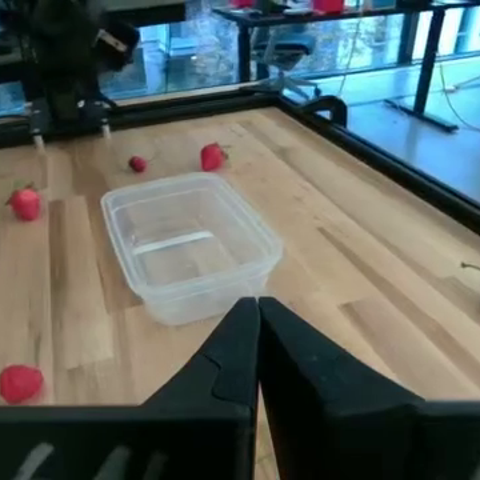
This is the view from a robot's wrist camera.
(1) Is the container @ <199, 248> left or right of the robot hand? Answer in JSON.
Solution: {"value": "left"}
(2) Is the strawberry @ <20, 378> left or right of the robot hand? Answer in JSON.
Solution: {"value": "left"}
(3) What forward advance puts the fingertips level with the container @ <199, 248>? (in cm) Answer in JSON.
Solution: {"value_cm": 30.7}
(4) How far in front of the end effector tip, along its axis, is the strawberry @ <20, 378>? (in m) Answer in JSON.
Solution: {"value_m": 0.139}
